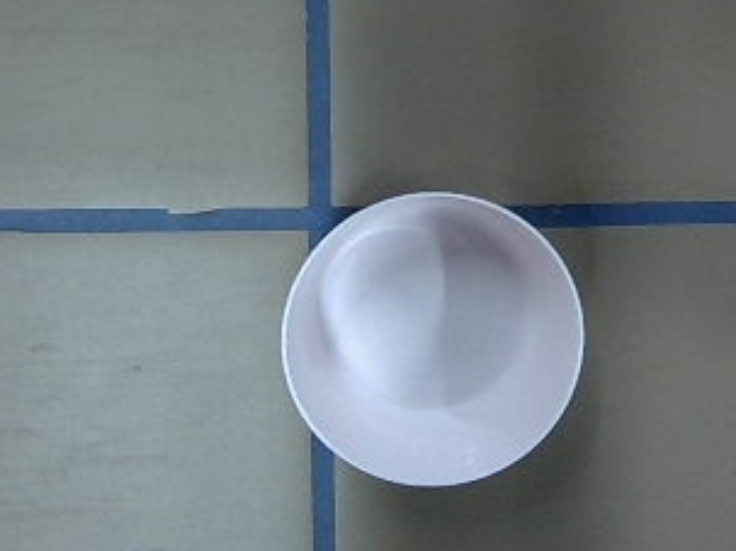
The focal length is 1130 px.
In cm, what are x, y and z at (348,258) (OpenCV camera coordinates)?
(-0.8, -0.7, 48.1)

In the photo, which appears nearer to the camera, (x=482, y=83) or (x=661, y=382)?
(x=482, y=83)

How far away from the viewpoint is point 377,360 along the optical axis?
0.49 metres

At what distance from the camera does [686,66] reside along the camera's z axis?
469mm

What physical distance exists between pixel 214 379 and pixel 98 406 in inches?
2.01

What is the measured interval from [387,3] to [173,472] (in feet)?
0.73

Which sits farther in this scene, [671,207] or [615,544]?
[615,544]

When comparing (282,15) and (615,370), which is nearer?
(282,15)

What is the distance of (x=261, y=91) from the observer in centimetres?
46.8

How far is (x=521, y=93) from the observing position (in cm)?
47.0

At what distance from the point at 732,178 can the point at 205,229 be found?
22.8 centimetres

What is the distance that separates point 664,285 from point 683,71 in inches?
3.68

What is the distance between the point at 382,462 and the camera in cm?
46.6

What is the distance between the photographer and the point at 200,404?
49.8 centimetres

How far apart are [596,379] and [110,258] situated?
217 mm

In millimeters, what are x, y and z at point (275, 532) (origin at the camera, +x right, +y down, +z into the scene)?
(-40, 113, 512)

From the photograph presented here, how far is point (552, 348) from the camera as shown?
0.47 meters

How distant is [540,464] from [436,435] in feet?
0.18

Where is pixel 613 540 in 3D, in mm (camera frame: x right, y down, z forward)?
(111, 119, 516)

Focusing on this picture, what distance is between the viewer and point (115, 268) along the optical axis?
0.48 meters

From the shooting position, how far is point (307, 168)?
1.562ft
